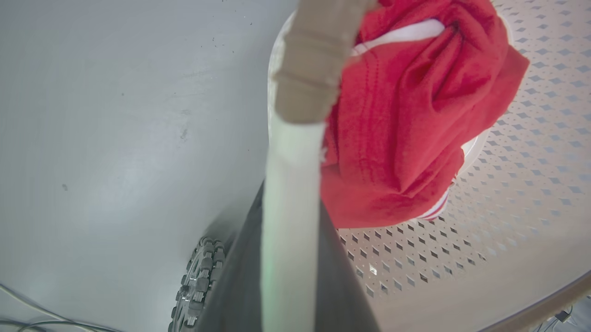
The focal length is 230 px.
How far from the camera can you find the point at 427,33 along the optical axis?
0.119m

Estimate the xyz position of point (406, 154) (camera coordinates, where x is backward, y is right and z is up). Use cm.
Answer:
(-11.9, 5.9, 0.2)

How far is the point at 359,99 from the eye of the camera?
123mm

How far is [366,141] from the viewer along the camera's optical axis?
0.128 m

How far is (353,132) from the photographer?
0.422 ft

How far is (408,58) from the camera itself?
0.118 meters

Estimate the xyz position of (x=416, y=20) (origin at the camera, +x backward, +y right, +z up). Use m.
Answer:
(-0.119, 0.066, 0.075)

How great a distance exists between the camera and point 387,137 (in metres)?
0.125

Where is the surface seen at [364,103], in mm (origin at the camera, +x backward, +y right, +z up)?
(-123, 38, 30)

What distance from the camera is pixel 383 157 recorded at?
0.419 ft

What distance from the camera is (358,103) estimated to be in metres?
0.124

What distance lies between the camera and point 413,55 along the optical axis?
11.8cm
